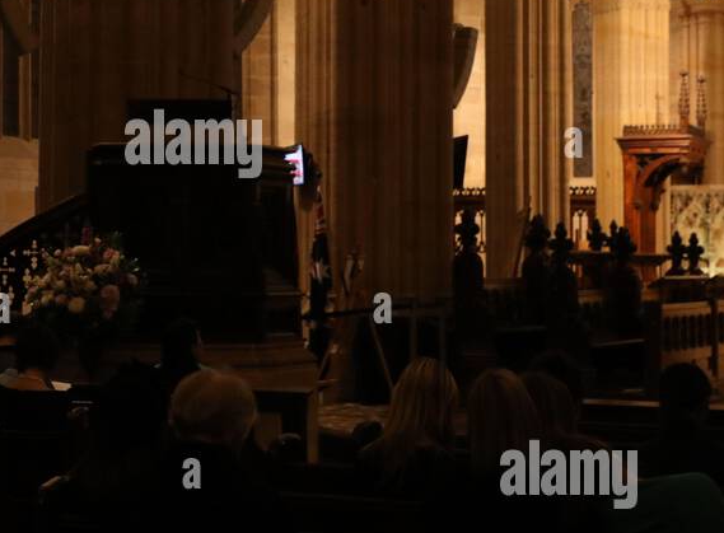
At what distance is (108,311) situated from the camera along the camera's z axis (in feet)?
30.1

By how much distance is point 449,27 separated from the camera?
16128 mm

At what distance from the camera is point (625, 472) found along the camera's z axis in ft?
15.0

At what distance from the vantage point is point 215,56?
41.1ft

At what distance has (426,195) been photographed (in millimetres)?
15728

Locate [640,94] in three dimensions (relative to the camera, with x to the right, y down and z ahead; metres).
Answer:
(4.52, -2.81, 27.01)

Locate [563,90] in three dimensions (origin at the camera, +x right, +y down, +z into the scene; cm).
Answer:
(272, -240, 2244)

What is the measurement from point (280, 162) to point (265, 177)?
226 millimetres

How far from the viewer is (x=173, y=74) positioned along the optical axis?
40.0ft

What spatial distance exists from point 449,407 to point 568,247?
35.5 ft

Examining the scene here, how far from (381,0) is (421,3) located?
1.98 ft

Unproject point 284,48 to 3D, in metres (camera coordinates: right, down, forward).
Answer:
(-1.35, -3.82, 28.35)

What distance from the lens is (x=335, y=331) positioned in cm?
1474

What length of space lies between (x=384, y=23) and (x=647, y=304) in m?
3.96

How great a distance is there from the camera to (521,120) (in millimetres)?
21443

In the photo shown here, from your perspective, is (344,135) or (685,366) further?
(344,135)

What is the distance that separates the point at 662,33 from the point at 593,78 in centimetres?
171

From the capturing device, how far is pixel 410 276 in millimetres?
15442

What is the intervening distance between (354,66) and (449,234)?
6.24 feet
